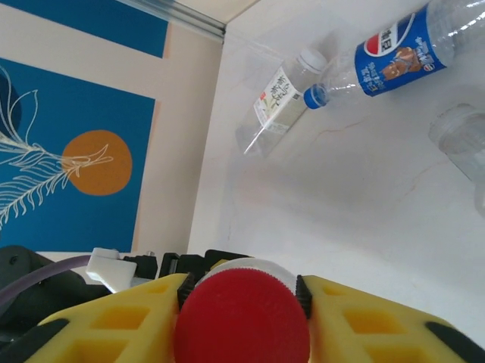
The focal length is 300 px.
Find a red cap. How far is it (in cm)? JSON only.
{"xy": [242, 314], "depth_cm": 6.8}
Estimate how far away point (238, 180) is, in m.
0.61
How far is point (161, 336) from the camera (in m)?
0.06
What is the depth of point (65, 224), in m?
0.69
